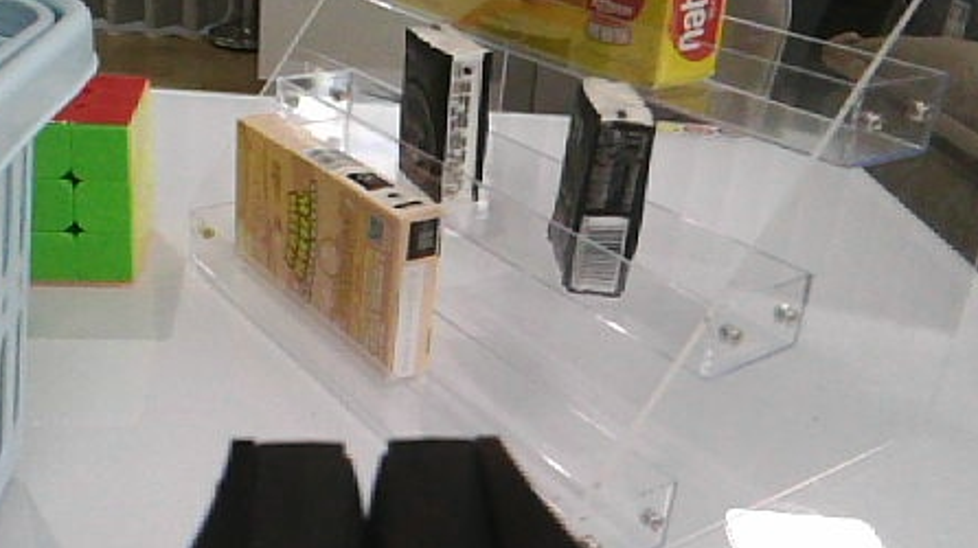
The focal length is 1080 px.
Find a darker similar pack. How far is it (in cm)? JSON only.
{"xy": [606, 189], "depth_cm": 40.9}
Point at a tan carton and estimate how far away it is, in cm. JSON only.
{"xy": [336, 244], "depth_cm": 50.9}
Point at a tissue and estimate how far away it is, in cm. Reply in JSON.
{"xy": [448, 115], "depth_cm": 49.1}
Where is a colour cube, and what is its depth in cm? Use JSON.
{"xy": [91, 180], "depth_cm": 55.1}
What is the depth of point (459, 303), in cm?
58.5
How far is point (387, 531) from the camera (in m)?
0.097
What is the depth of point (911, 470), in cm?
46.7
